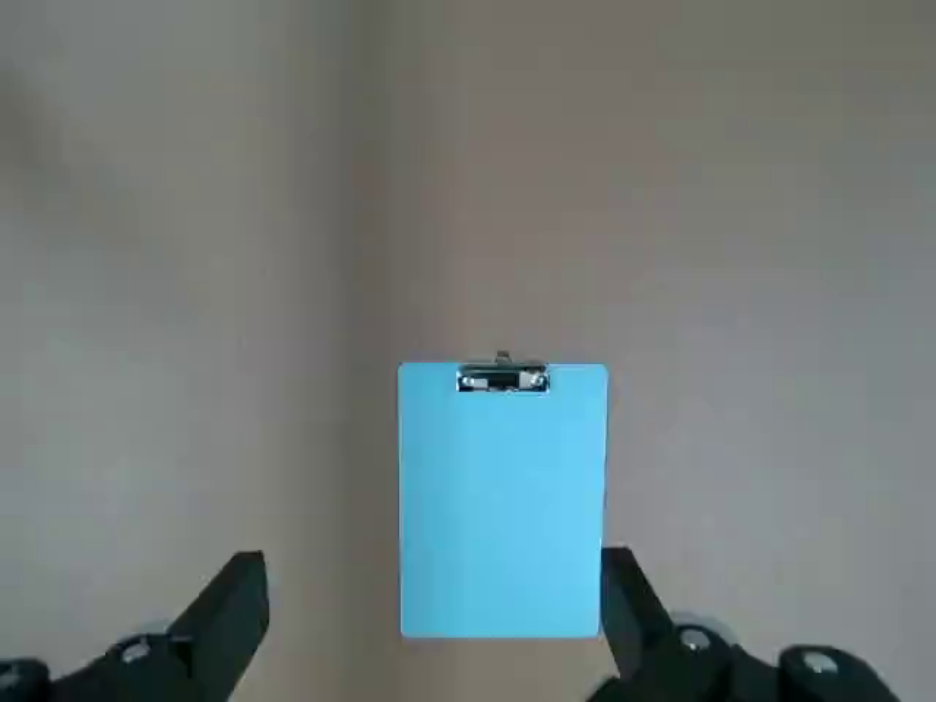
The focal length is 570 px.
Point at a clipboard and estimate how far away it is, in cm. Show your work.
Location: (502, 435)
Edge pixels: (503, 353), (503, 636)
Span in pixels = 636 - 353 = 283 px
Real span ≈ 31.6 cm
Distance from the camera = focal length × real span / span in pixels = 570 × 31.6 / 283 = 63.6 cm
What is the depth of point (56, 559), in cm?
61.1
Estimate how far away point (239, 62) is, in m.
0.571
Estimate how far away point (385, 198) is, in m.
0.586
